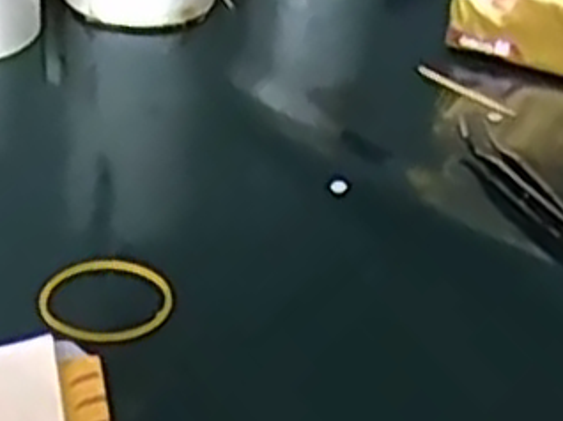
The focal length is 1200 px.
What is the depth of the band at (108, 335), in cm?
46.1
